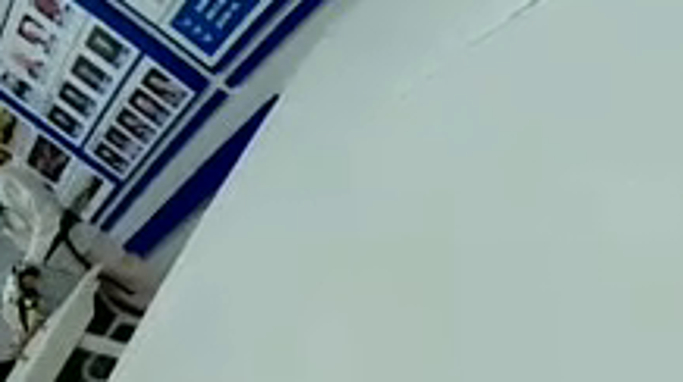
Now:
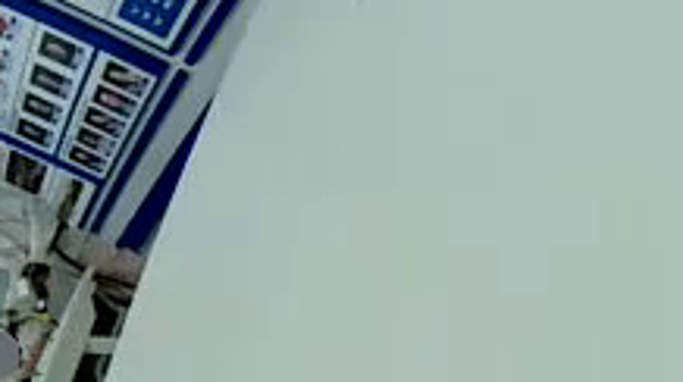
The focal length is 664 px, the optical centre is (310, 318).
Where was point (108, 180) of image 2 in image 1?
[127, 182]
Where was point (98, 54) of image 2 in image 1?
[143, 58]
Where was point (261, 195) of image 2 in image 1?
[304, 238]
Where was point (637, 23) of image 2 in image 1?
out of view
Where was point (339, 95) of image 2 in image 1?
[396, 161]
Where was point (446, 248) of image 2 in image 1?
[487, 327]
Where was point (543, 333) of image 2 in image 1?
out of view
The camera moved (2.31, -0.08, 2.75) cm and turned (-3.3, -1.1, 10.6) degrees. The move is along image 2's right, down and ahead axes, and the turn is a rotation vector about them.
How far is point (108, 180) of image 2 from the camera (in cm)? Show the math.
Match in image 1: (127, 182)
Lens distortion: too large to triangulate
Depth by eye ≈ 356.9 cm
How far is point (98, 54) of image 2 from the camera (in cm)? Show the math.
Match in image 1: (143, 58)
Lens distortion: too large to triangulate
Depth by eye ≈ 276.4 cm
